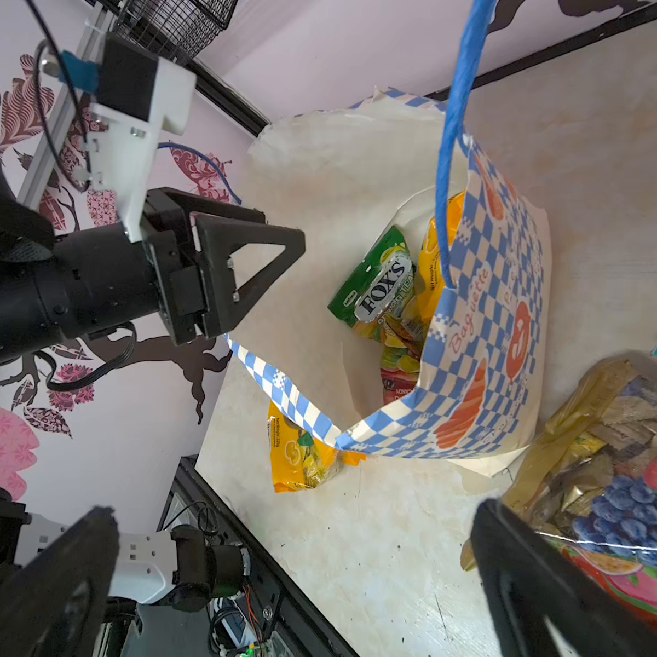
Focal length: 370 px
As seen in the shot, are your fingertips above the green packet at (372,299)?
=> No.
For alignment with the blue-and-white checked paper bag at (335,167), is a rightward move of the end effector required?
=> Yes
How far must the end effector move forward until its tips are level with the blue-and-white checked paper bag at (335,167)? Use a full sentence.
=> The forward offset of the blue-and-white checked paper bag at (335,167) from the gripper's fingertips along the gripper's pointing direction is 39.1 cm.
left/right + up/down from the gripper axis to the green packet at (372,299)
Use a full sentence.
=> In gripper coordinates, pointing the fingers straight at the green packet at (372,299) calls for a shift of 9.9 cm to the right and 11.4 cm down.
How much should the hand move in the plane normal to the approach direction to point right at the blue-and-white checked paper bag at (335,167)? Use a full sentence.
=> The in-plane displacement from the gripper axis to the blue-and-white checked paper bag at (335,167) amounts to 4.3 cm to the right and 4.0 cm up.
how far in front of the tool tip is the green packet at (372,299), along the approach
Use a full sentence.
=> The forward distance from the fingertips along the tool axis to the green packet at (372,299) is 38.8 cm.
